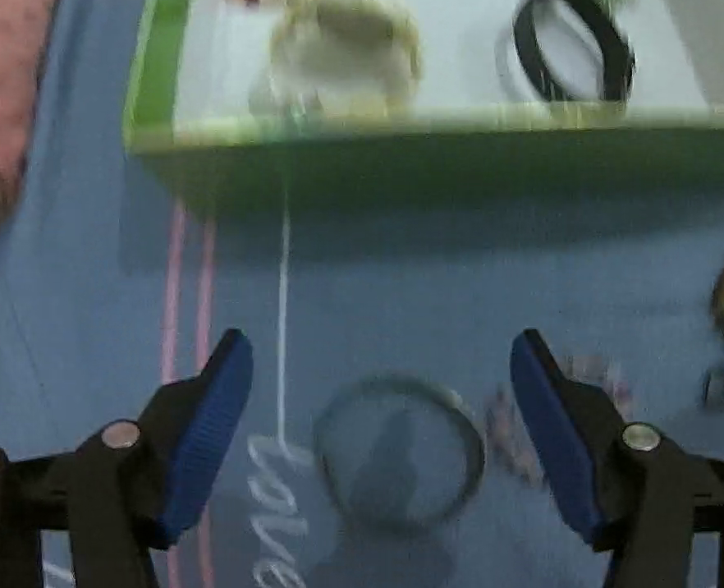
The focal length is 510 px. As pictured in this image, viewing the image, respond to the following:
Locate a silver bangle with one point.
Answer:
(398, 449)

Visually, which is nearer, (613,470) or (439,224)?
(613,470)

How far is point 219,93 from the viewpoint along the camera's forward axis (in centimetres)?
20.4

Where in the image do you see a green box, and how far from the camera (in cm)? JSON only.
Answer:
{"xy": [484, 158], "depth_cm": 14.8}

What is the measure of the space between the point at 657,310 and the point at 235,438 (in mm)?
178

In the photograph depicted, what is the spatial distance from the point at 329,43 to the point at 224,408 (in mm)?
168

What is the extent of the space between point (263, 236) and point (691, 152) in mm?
167

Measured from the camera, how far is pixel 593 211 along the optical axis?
0.644ft

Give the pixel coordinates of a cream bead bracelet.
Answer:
(349, 51)

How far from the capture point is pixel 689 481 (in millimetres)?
65

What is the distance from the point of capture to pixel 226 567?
0.573ft

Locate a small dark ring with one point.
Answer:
(722, 389)

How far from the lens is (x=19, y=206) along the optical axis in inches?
7.67

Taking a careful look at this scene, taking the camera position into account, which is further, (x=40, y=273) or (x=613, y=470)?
(x=40, y=273)

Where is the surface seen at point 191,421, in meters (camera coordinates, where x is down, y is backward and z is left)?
(0.024, -0.087, 0.031)

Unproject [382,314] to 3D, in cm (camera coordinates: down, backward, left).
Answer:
(0.8, -19.1, -0.8)

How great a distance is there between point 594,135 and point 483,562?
6.30 inches

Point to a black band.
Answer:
(575, 47)

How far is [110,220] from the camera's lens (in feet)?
0.646

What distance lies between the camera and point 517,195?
0.187m

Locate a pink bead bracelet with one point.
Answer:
[509,424]

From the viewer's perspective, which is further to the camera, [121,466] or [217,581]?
[217,581]

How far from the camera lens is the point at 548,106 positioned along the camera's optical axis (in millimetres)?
194
